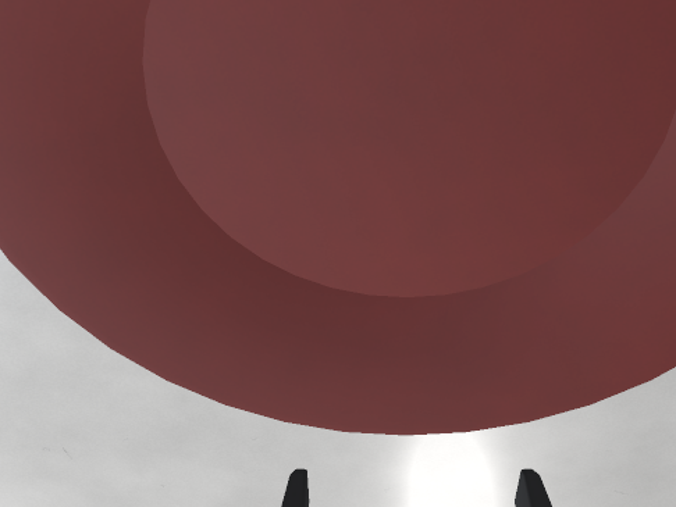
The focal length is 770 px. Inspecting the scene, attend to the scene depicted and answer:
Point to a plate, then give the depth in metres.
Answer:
[381, 140], 0.192 metres

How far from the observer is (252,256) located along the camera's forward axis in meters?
0.218

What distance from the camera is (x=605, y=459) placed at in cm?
27.8

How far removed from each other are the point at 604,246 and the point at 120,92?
0.132 m

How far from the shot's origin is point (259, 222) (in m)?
0.211

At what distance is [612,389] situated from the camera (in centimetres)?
22.8

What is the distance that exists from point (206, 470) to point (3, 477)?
0.257 ft

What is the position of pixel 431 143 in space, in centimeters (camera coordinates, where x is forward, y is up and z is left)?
(19.2, 2.8, -2.4)

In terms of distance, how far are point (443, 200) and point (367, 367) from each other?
0.061 metres

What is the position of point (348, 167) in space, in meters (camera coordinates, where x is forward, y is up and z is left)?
(0.198, 0.022, -0.003)

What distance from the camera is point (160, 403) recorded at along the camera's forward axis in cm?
26.8

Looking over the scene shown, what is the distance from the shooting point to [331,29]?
0.174 meters

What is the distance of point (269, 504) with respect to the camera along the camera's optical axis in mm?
305

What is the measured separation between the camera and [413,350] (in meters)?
0.232
